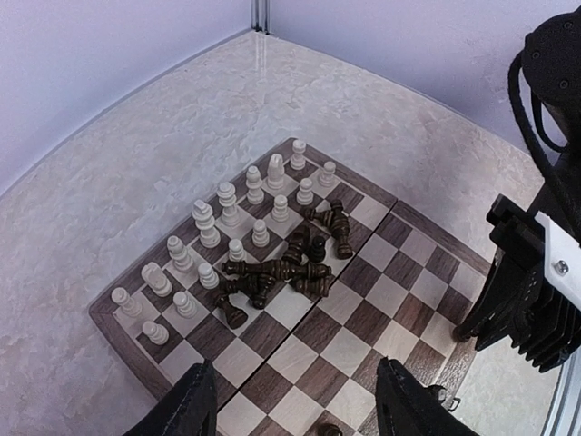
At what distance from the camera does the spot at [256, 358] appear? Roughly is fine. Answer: Close to 0.23 m.
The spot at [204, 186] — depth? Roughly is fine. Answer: About 0.35 m.
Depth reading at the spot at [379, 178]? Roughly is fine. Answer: Estimated at 0.37 m.
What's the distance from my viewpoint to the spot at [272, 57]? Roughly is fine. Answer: Maybe 0.53 m.
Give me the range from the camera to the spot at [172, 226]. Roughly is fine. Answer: Its depth is about 0.32 m.
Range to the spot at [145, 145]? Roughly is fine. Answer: Depth: 0.39 m.
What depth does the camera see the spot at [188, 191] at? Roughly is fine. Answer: 0.35 m from the camera.
